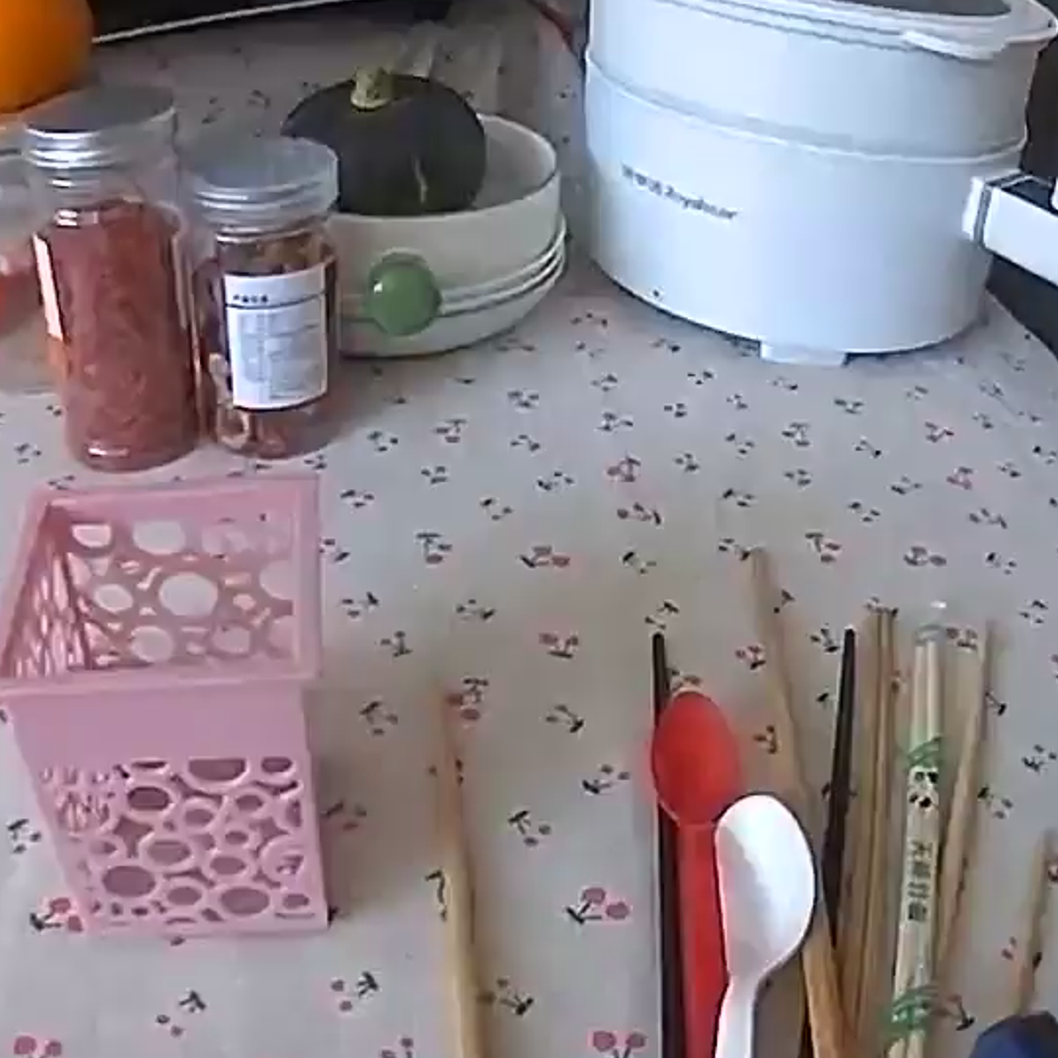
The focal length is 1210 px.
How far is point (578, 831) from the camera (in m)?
0.35
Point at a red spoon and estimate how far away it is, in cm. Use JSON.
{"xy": [698, 769], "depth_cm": 34.9}
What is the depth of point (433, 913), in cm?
32.8
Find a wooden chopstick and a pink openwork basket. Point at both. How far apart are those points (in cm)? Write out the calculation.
Wooden chopstick: pixel (459, 857), depth ≈ 33.8 cm
Pink openwork basket: pixel (142, 794), depth ≈ 28.2 cm
Gap across the image ≈ 7.9 cm
Depth gap = 33.8 - 28.2 = 5.6 cm
Distance = √(gap across the image² + depth gap²) = √(7.9² + 5.6²) = 9.7 cm
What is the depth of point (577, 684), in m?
0.39
